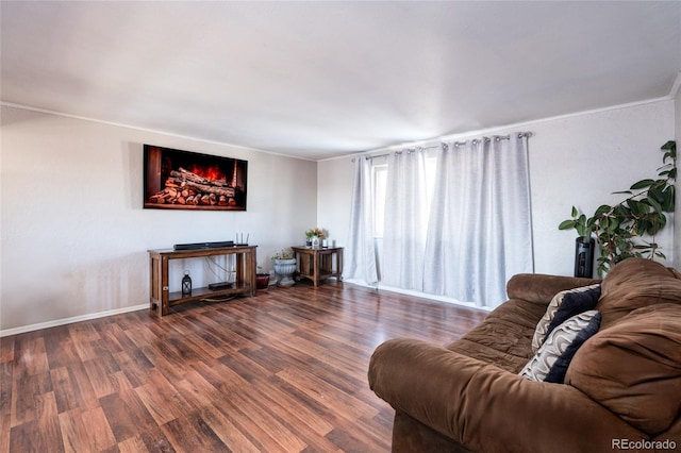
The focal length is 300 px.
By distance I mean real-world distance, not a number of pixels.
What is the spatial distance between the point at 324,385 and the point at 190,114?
297 cm

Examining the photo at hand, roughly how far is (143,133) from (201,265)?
1890 mm

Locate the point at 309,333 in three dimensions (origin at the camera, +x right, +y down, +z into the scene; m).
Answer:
(-0.32, 1.08, 3.05)

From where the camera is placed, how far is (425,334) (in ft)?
9.95

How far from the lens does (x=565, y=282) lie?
7.57ft

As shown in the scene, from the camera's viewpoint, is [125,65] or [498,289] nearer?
[125,65]

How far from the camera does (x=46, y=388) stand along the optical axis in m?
2.06

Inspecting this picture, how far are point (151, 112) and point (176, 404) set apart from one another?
2828 mm

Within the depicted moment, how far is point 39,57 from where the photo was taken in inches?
82.0

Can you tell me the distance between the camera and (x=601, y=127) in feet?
9.97

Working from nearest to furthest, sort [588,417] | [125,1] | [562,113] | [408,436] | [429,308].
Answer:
1. [588,417]
2. [408,436]
3. [125,1]
4. [562,113]
5. [429,308]

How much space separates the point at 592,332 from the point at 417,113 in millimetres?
2555

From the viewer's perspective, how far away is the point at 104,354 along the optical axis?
2.56 meters

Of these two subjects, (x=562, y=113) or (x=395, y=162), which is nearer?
(x=562, y=113)

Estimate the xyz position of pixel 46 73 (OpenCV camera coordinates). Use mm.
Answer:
(-2272, -1179, 2322)

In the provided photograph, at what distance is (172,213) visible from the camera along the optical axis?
410 centimetres

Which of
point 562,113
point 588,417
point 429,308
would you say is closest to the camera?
point 588,417

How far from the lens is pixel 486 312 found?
374 centimetres

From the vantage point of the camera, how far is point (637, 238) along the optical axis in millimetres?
2896

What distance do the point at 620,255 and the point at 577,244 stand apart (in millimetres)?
339

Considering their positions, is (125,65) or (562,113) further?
(562,113)

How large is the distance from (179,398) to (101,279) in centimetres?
244

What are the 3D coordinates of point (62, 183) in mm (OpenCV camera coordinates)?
(-3038, -470, 3283)
